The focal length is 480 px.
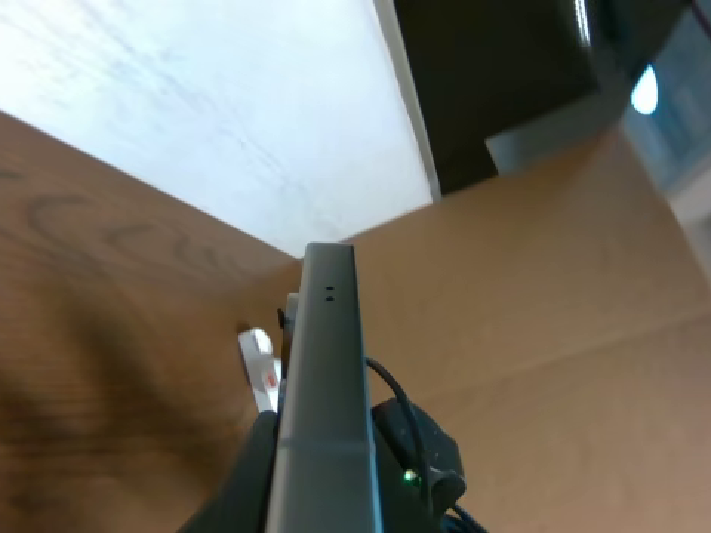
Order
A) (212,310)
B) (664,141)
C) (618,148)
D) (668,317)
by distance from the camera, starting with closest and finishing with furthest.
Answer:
(212,310), (668,317), (618,148), (664,141)

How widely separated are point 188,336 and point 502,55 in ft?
2.017

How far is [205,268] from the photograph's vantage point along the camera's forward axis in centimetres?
71.5

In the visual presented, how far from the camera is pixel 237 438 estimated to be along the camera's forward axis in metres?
0.625

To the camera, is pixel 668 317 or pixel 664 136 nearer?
pixel 668 317

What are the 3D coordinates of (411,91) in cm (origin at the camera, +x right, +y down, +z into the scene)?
(7.5, -24.2, 67.1)

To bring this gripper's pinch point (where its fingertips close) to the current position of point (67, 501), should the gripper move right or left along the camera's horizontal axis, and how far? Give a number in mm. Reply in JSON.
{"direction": "left", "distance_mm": 212}

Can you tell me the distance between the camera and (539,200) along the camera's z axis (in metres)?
1.038

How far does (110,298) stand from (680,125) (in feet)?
10.340

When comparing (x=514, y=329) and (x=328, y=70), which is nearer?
(x=328, y=70)

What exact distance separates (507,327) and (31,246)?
0.860 m

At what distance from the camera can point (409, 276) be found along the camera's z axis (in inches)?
43.03

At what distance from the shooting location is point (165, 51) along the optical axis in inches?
17.15

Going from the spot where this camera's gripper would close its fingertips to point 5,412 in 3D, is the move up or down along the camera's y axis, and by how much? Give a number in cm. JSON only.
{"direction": "down", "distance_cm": 7.2}

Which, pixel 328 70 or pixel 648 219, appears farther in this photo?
pixel 648 219

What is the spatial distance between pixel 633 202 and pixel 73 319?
0.994 meters

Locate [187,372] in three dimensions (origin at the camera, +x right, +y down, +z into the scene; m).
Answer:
(-0.204, 0.128, 0.567)

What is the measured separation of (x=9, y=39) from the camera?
36.3 centimetres

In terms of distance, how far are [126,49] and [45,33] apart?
0.217 feet

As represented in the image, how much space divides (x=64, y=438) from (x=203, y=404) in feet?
0.712

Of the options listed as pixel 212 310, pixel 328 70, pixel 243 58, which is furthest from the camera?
pixel 212 310

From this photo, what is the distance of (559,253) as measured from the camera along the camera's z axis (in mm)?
1005

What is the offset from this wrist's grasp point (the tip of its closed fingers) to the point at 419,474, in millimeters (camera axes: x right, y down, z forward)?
(46, 89, 193)

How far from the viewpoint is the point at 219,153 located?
62.9 centimetres

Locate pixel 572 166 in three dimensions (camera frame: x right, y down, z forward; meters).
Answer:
(0.446, -0.207, 1.031)

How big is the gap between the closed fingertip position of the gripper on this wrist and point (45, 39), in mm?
435

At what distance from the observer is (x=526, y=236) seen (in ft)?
3.387
